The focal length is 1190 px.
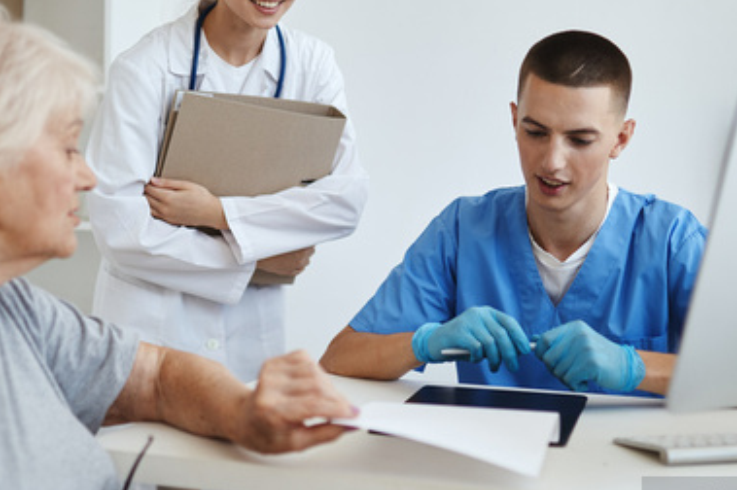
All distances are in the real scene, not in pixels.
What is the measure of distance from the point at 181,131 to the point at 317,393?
860mm

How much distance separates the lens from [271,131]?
6.36ft

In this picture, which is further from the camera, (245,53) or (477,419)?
(245,53)

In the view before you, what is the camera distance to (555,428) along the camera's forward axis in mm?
1281

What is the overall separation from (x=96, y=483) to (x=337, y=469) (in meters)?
0.23

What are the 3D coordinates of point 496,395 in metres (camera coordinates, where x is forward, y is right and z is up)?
(1.48, 0.16, -0.19)

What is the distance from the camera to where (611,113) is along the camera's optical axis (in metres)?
1.78

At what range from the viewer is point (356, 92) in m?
2.65

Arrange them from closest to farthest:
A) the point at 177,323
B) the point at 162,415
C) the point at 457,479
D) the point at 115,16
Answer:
the point at 457,479 → the point at 162,415 → the point at 177,323 → the point at 115,16

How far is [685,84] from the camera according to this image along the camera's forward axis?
94.5 inches

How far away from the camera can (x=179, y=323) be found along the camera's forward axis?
2.08 m

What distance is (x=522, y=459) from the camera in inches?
42.2

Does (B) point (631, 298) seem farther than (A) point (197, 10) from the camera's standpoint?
No

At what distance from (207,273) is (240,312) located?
0.15 m

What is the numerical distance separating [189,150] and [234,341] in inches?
15.8

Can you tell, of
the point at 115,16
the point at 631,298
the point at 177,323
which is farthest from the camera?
the point at 115,16

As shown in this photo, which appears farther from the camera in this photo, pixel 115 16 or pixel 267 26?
pixel 115 16

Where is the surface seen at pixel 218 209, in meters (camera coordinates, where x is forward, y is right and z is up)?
(1.98, -0.25, 0.06)

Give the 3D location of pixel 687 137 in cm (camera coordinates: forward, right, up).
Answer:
(241, 64, 22)

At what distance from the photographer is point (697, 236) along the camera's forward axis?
176cm

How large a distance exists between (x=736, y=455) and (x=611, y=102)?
0.71m

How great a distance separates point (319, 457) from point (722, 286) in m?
0.42

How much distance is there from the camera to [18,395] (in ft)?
3.59
